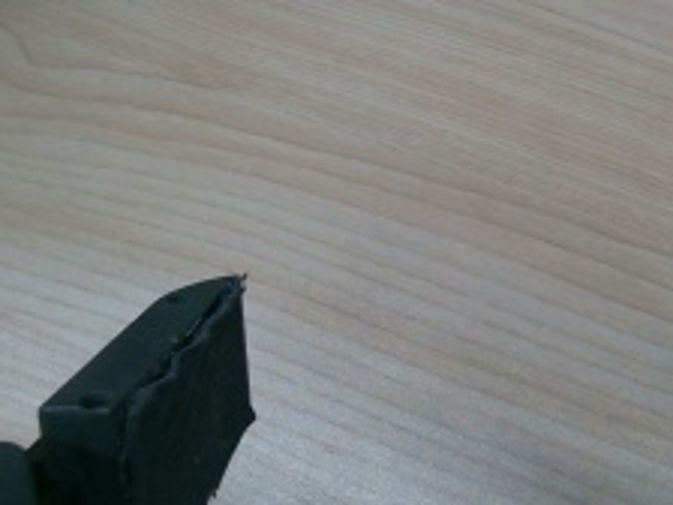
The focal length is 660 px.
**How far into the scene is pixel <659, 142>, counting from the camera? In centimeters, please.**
Its depth is about 18cm.

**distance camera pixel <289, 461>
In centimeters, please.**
14cm from the camera.

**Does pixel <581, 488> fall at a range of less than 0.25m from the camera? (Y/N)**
Y.

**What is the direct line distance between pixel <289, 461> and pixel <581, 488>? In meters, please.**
Best guess: 0.06m.

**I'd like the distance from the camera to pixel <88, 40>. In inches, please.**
9in.

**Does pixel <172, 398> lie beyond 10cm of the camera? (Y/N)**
N.

